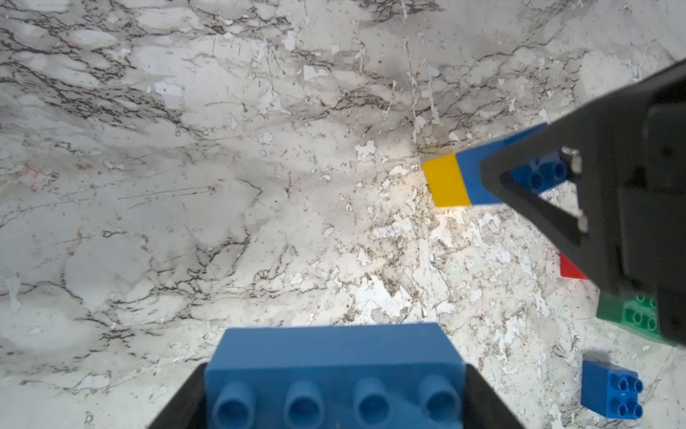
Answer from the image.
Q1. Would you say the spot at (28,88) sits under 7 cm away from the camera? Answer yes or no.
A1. no

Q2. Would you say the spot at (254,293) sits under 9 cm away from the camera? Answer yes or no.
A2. no

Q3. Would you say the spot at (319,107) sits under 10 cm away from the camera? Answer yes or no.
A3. no

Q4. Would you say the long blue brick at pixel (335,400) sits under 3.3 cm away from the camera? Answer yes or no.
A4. no

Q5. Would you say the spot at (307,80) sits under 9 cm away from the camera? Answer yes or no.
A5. no

